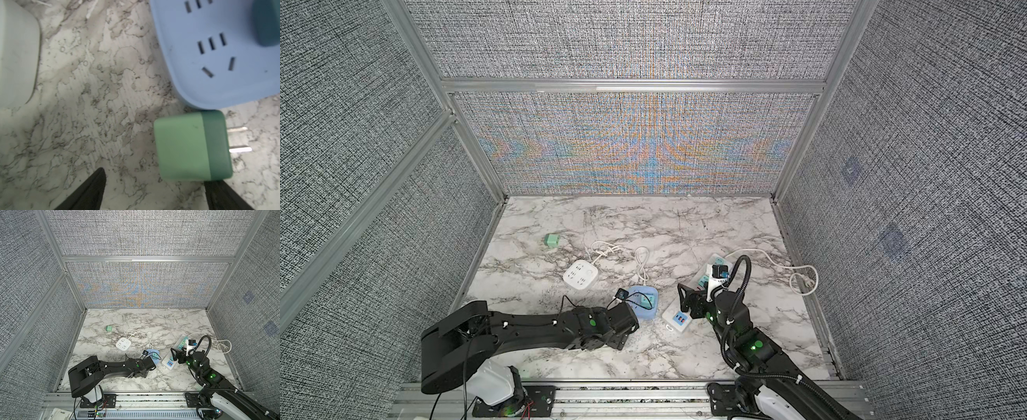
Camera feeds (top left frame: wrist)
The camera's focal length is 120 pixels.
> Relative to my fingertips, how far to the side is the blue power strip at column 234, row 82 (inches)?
Maybe 2.3 in right.
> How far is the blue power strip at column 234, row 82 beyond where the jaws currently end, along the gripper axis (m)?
0.018 m forward.
